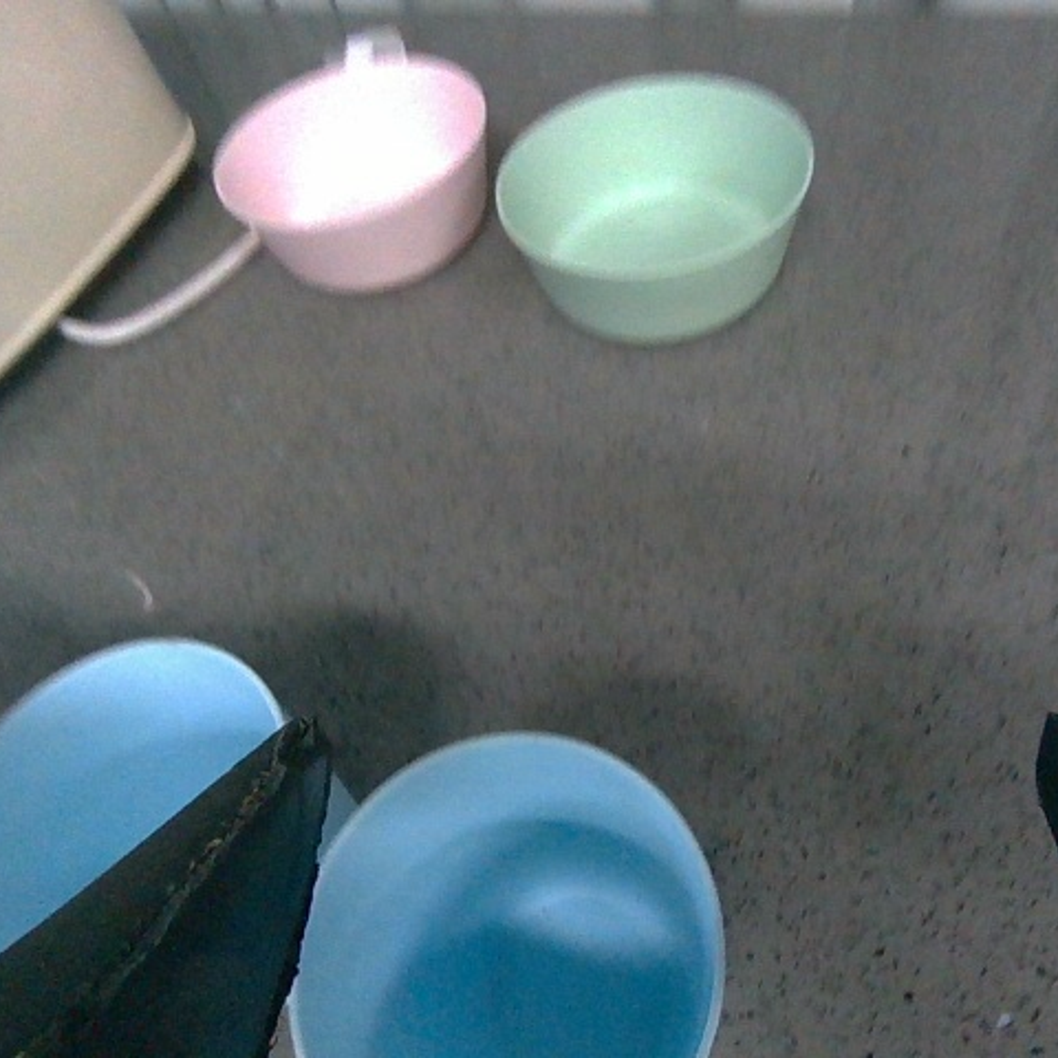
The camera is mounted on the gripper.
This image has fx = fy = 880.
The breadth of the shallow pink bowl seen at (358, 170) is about 11.2 cm.
